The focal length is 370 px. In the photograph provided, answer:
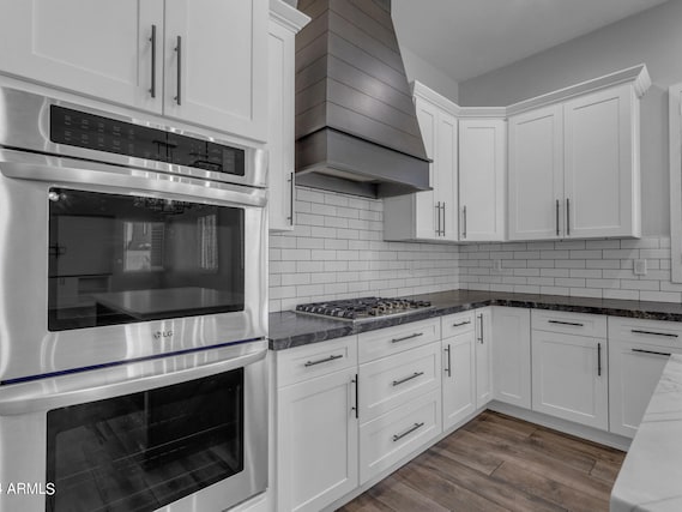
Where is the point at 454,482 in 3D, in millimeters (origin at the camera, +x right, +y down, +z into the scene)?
(648, 1284, 2104)

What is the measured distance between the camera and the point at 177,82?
4.23ft

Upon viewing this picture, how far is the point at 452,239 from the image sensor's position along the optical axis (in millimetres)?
3167

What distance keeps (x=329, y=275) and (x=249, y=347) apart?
1.21m

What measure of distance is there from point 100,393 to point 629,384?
289 cm

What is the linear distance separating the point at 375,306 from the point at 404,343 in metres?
0.29

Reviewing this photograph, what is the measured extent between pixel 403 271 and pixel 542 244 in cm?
129

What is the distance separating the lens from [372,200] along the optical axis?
297 centimetres

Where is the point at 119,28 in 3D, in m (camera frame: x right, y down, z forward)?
(-0.68, -0.70, 1.17)

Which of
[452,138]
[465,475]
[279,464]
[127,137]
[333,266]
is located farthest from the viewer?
[452,138]

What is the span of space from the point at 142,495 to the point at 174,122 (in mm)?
1223

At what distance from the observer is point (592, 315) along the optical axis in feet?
8.22

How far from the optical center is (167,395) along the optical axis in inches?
49.5

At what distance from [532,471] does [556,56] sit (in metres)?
3.31

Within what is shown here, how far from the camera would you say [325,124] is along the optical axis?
6.33ft

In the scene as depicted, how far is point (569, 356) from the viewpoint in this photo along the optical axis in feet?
8.56

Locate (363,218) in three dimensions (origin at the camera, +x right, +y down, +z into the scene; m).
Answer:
(0.18, -0.29, 2.90)

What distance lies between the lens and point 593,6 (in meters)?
2.75

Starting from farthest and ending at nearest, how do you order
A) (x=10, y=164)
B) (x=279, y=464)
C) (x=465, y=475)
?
(x=465, y=475), (x=279, y=464), (x=10, y=164)

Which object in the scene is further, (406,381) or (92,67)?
(406,381)

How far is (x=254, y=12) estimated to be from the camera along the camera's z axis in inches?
59.8

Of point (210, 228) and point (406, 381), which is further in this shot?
point (406, 381)

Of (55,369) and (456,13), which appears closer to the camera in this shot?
(55,369)
